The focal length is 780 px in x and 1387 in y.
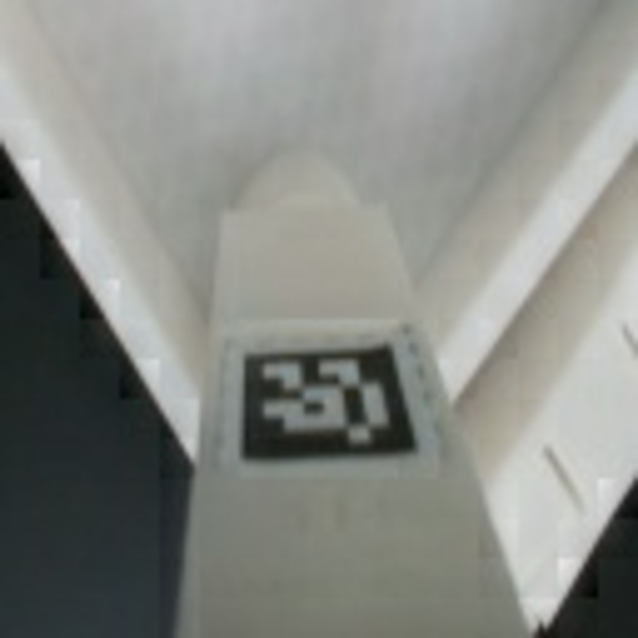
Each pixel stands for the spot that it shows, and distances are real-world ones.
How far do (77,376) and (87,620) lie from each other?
0.118ft

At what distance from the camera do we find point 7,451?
18.4 centimetres

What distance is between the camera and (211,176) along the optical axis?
17.5 cm

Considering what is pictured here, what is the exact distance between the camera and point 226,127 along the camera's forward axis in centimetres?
17.4

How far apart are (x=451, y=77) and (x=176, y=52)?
0.061 meters

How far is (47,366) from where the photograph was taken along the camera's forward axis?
18.1 centimetres

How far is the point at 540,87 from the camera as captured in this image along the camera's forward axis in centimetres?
17.8

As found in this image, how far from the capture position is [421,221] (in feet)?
0.593

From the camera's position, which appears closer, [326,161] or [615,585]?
[326,161]

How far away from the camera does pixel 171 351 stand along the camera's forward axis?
0.503ft

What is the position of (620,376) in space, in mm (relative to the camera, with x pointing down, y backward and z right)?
(6, -161, 60)

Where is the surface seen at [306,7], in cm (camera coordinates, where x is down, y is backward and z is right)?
(-3.8, -17.1, -0.3)

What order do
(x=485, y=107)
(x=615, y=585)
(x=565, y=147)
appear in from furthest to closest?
(x=615, y=585)
(x=485, y=107)
(x=565, y=147)

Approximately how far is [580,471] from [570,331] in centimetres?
1.6

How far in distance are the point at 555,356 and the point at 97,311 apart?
0.101 metres

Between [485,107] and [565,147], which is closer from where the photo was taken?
[565,147]

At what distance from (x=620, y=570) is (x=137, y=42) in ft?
0.452

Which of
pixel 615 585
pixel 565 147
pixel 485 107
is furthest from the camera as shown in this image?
pixel 615 585

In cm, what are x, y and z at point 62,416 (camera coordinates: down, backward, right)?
(1.3, -18.3, -6.0)

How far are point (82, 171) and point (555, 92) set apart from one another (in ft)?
0.328

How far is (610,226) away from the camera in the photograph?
16.6cm

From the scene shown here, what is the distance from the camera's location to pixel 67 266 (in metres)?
0.177
